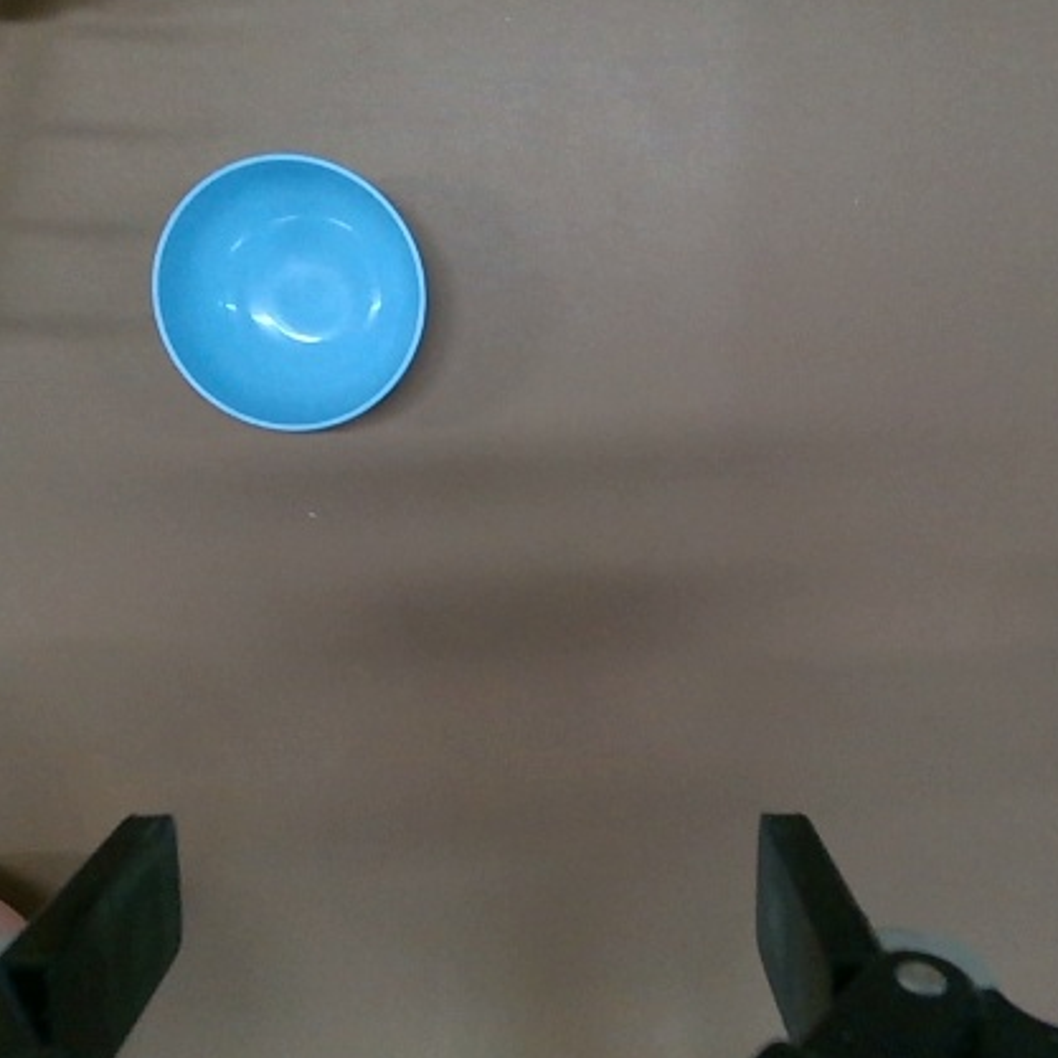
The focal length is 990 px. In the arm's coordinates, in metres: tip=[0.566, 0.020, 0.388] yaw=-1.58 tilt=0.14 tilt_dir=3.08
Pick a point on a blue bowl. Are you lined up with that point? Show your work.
Blue bowl: at (285, 265)
Spot straight below the gripper: (519, 417)
Error right in the image ~ -0.121 m
Error up in the image ~ 0.086 m
Image right, in the arm's axes = (cos(yaw), sin(yaw)) = (cos(-1.58), sin(-1.58)) = (-0.009, -1.000)
Image up, in the arm's axes = (-sin(yaw), cos(yaw)) = (1.000, -0.009)
Move = error right * image right + error up * image up = -0.121 * (-0.009, -1.000) + 0.086 * (1.000, -0.009) = (0.087, 0.120) m
Target = tip + move = (0.566, 0.020) + (0.087, 0.120) = (0.653, 0.140) m
Distance to move = sqrt(0.087**2 + 0.120**2) = 0.148 m
Lined up (within 0.02 m)? 0.148 >= 0.02, so no
